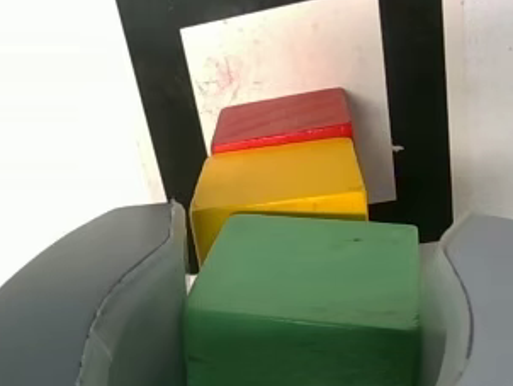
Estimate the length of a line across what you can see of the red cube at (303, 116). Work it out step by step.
Actual size ~ 4.0 cm
Opposite edges: (216, 128), (351, 111)
Apparent size = sqrt((351 - 216)**2 + (128 - 111)**2) = 136 px
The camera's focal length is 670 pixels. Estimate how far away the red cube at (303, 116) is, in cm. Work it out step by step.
Distance from the camera = focal length * actual size / apparent size = 670 * 4.0 / 136 = 19.7 cm
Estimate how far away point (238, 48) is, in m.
0.212
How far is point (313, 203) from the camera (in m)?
0.152
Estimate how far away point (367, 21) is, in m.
0.203
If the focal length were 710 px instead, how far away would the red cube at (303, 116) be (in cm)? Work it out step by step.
Distance from the camera = focal length * actual size / apparent size = 710 * 4.0 / 136 = 20.9 cm
